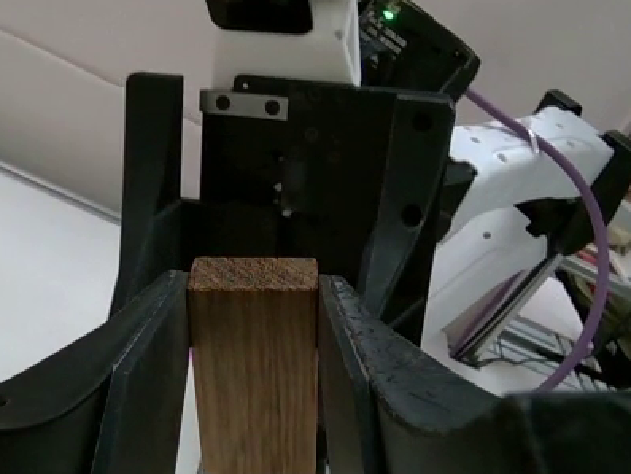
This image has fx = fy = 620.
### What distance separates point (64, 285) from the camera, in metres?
0.662 m.

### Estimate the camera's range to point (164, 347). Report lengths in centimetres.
11.4 cm.

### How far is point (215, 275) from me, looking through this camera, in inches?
5.7 in.

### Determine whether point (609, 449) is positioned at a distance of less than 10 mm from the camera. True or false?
False.

